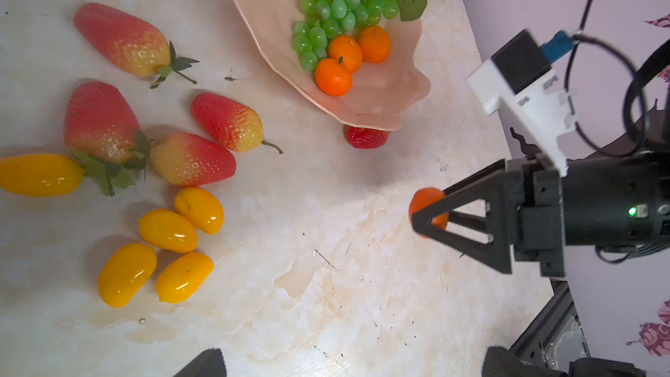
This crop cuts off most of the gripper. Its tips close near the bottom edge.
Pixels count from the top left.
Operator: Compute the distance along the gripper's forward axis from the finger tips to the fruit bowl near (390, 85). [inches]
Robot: Roughly 12.6 inches ahead of the tips.
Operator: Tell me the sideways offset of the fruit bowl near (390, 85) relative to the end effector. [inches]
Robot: About 2.0 inches right.
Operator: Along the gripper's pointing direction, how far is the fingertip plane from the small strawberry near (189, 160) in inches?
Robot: About 5.3 inches, forward only.
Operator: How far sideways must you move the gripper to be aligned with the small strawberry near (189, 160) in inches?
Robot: Just about 4.6 inches left.
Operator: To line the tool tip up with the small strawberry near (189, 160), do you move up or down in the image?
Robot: Up from the camera's view.
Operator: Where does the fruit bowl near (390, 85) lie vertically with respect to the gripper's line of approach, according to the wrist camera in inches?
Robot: About 2.4 inches up.
